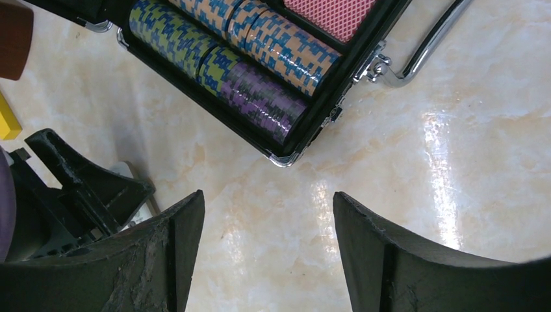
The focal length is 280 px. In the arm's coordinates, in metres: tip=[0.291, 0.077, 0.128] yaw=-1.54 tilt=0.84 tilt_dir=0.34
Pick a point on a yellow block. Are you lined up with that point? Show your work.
Yellow block: pixel (10, 127)
Going straight down, the gripper lands at: (310, 170)
Error right in the picture ≈ -0.390 m
Error up in the picture ≈ 0.043 m
Picture right, in the arm's axes = (cos(yaw), sin(yaw)) = (cos(-1.54), sin(-1.54)) = (0.031, -1.000)
Picture up, in the arm's axes = (-sin(yaw), cos(yaw)) = (1.000, 0.031)
Move = error right × picture right + error up × picture up = -0.390 × (0.031, -1.000) + 0.043 × (1.000, 0.031) = (0.031, 0.391) m
Target = tip + move = (0.291, 0.077) + (0.031, 0.391) = (0.322, 0.468) m
Length of the move = √(0.031² + 0.391²) = 0.392 m
Lined up (within 0.02 m)? 0.392 ≥ 0.02, so no
